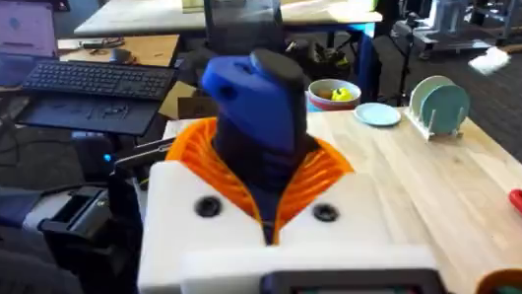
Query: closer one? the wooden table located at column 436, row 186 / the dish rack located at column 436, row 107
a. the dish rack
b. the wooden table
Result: b
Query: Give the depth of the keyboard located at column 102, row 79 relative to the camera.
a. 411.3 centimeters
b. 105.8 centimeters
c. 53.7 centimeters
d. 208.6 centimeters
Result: b
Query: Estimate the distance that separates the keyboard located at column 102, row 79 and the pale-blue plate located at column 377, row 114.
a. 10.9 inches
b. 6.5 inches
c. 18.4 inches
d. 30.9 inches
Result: d
